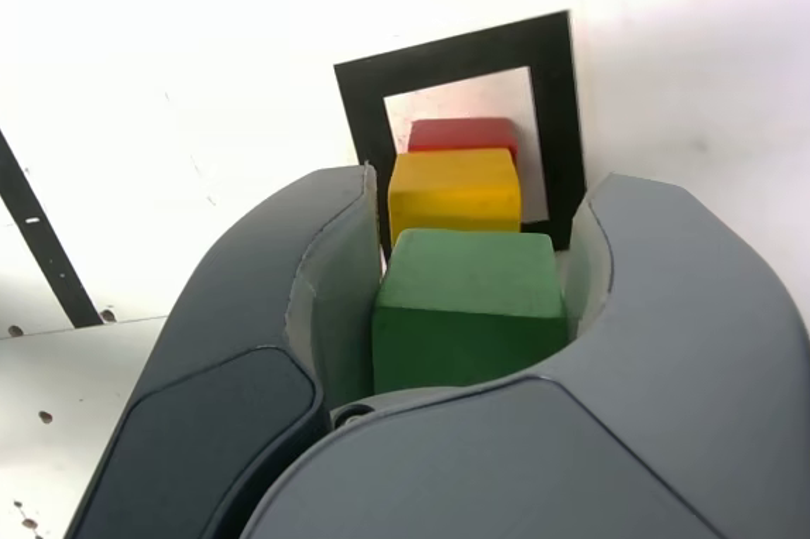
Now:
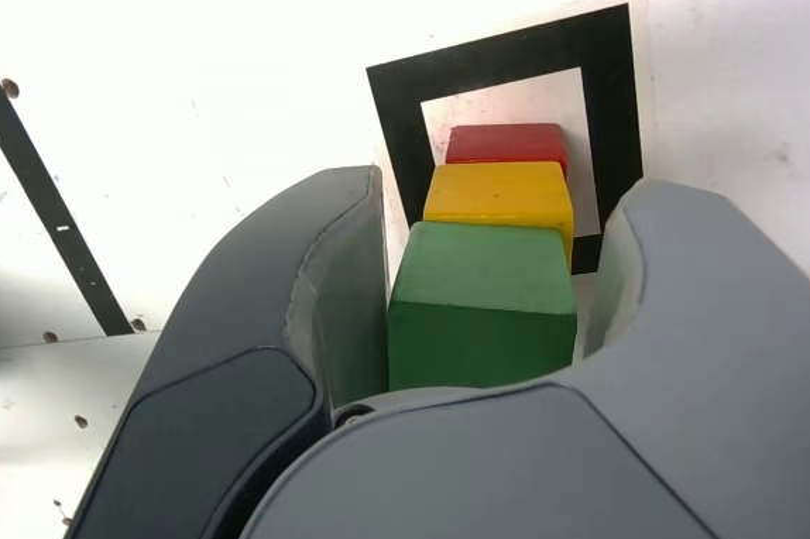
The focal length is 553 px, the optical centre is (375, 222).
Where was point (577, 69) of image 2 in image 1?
[524, 69]
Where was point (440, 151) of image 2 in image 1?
[402, 142]
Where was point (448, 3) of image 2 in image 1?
[409, 6]
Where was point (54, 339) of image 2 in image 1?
[19, 333]
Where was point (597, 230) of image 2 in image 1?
[548, 218]
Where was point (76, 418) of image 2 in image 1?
[41, 413]
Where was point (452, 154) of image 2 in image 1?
[413, 144]
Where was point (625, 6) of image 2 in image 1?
[566, 12]
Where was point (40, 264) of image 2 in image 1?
[7, 257]
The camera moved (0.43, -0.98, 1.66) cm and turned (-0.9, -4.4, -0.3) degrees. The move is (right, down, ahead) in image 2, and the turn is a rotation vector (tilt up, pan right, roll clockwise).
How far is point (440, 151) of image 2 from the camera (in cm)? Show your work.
In image 1: (402, 142)
Lens distortion: small
Corrected for the turn = (402, 142) rotated by (0.9, 4.4, 0.3) degrees = (445, 133)
Shift in y = 133 - 151 = -18 px
Pixels from centre = 133 - 222 = -89 px
Depth = (focal length * move down - pixels from centre * move ahead) / shift = (553 * (-0.98) - (-89) * 1.66) / (-18) = (-541.94 - (-147.74)) / (-18) = -394.2 / (-18) = 21.9 cm
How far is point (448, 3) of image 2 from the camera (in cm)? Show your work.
In image 1: (409, 6)
Lens distortion: small
Corrected for the turn = (409, 6) rotated by (0.9, 4.4, 0.3) degrees = (453, -6)
Shift in y = -6 - 3 = -9 px, too small to triangulate
Depth by eye: about 20.3 cm
